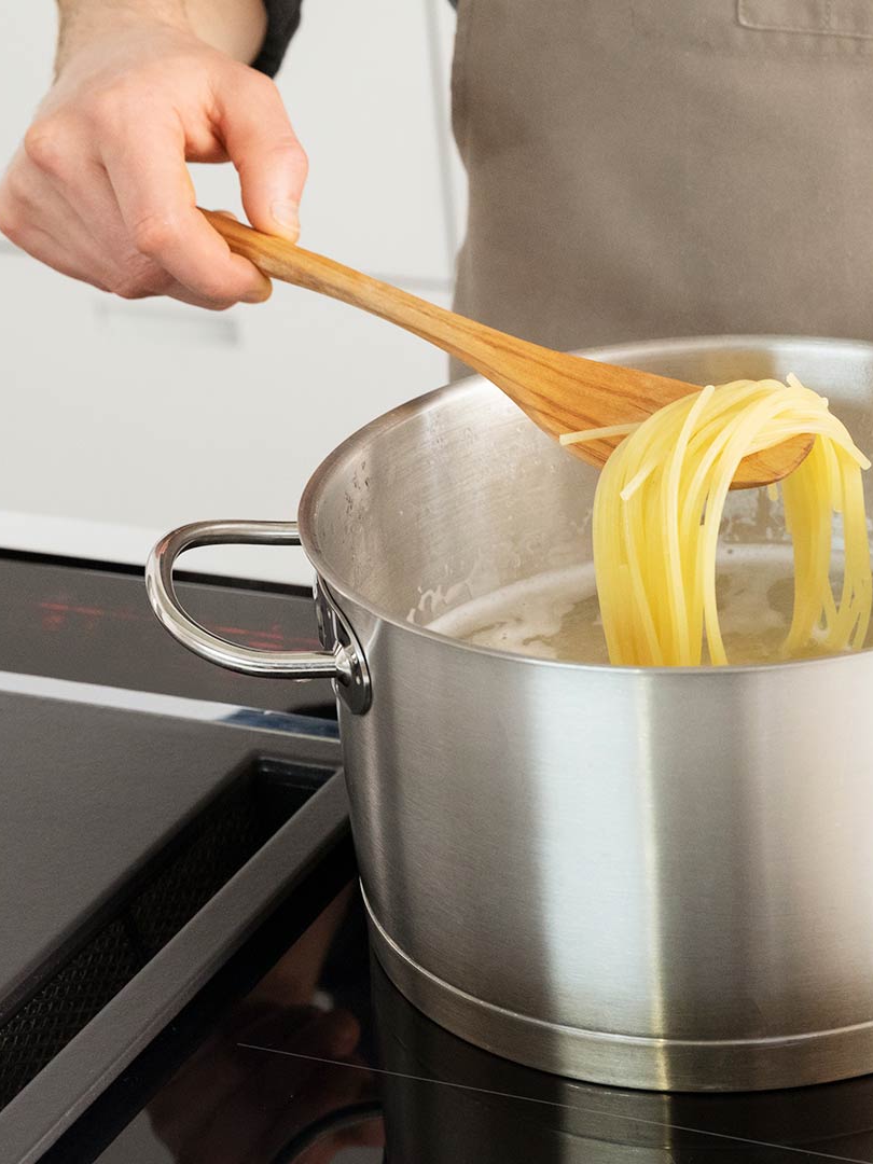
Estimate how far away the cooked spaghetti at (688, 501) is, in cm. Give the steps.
Opposite edges: (721, 384), (721, 665)
Real size ≈ 11.2 cm
Apparent size = 665 - 384 = 281 px
Focal length ≈ 1910 px
Distance from the camera = focal length * real size / apparent size = 1910 * 11.2 / 281 = 76.1 cm
